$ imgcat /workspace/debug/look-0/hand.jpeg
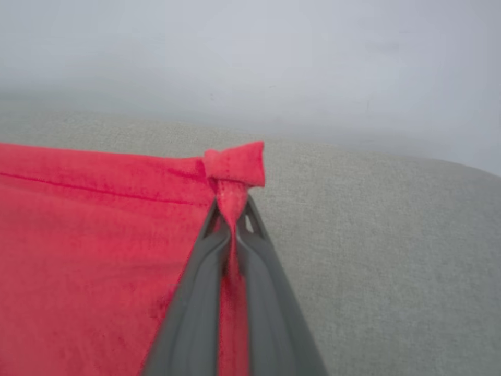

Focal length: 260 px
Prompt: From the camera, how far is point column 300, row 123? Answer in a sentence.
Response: Seen from the camera, point column 300, row 123 lies at a depth of 48.3 centimetres.

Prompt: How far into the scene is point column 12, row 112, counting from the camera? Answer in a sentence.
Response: Looking through the camera, point column 12, row 112 is about 36.8 centimetres away.

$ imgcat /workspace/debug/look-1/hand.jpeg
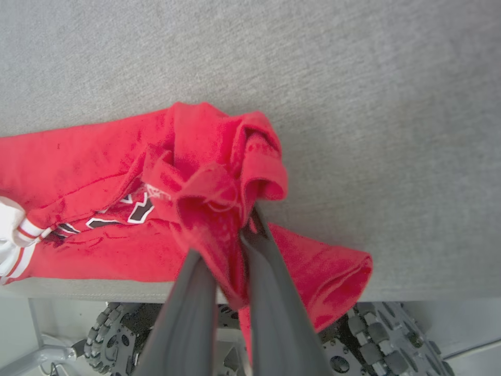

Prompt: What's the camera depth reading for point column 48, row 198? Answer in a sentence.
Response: The camera is separated from point column 48, row 198 by 21.1 centimetres.

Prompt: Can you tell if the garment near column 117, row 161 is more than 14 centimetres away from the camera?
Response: yes

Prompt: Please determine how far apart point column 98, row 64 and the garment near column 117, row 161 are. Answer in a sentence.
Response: The estimated distance from the garment near column 117, row 161 to point column 98, row 64 is 8.5 centimetres.

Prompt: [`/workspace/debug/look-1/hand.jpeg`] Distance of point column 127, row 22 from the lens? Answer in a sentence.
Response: Looking through the camera, point column 127, row 22 is about 17.7 centimetres away.

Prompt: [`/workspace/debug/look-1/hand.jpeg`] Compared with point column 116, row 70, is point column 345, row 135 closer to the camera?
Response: yes

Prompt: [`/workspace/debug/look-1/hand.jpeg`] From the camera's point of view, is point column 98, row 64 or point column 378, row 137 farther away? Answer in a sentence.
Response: Of the two, point column 378, row 137 and point column 98, row 64, the farther is point column 98, row 64.

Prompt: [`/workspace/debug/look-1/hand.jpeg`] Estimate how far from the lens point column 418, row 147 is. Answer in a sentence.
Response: The depth of point column 418, row 147 is 12.8 centimetres.

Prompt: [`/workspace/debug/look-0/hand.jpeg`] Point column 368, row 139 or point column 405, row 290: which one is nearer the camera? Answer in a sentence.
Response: Of point column 368, row 139 and point column 405, row 290, the camera is closer to point column 405, row 290.

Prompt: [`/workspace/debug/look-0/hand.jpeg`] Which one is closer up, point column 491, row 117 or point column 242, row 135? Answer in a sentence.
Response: For point column 491, row 117 versus point column 242, row 135, closer to the camera is point column 242, row 135.

